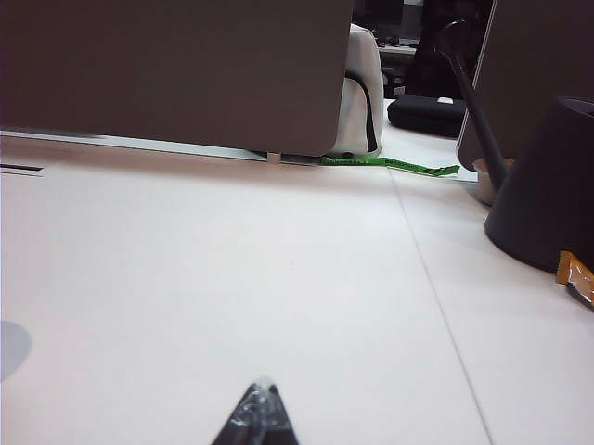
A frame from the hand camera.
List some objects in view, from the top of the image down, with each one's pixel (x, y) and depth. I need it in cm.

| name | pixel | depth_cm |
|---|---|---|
| dark desk divider panel | [537, 52] | 60.6 |
| dark desk divider panel | [260, 75] | 64.7 |
| black pouch | [423, 114] | 99.8 |
| white backpack | [360, 122] | 74.3 |
| green measuring tape | [325, 160] | 73.3 |
| beige cup | [486, 193] | 63.1 |
| black plastic container | [544, 207] | 46.8 |

